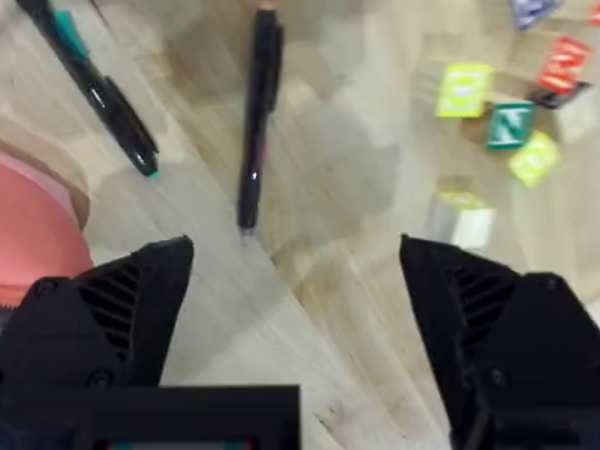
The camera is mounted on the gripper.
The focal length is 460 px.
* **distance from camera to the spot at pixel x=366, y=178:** 30.8 centimetres.
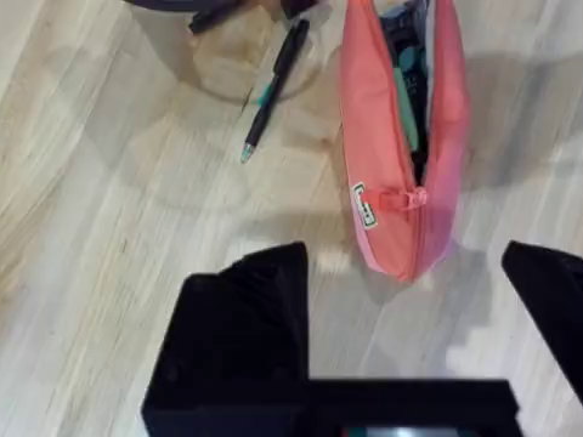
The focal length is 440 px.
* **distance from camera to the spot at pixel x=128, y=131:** 42.5 centimetres.
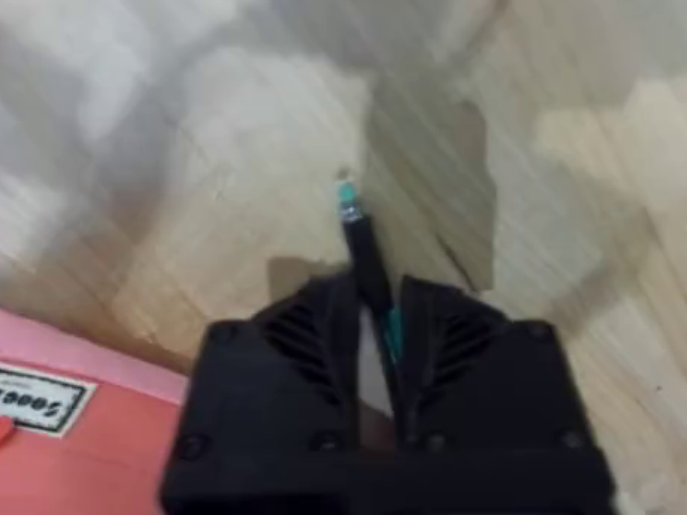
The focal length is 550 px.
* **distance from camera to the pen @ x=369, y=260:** 19.9 centimetres.
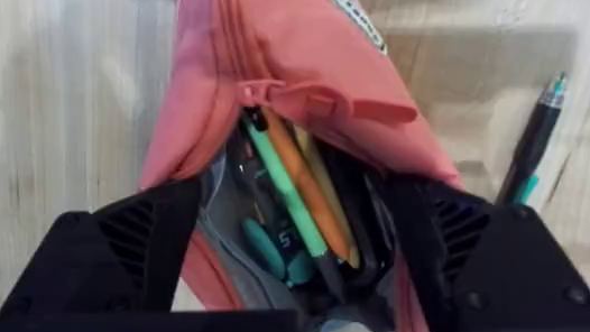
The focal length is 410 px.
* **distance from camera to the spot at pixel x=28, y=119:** 26.8 centimetres.
